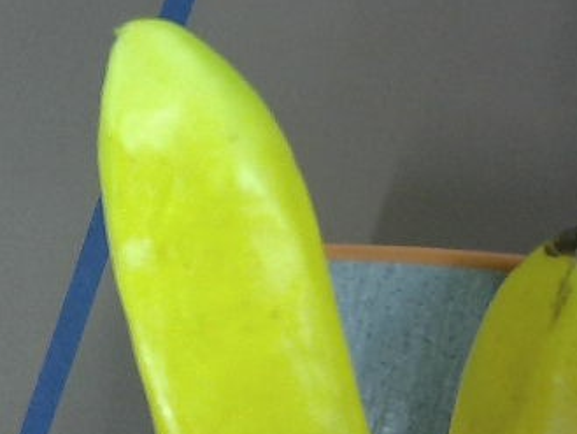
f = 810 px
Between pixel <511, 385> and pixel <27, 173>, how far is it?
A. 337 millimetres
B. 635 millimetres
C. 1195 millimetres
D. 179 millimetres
D

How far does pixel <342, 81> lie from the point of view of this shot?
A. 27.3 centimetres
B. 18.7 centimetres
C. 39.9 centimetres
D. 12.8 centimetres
A

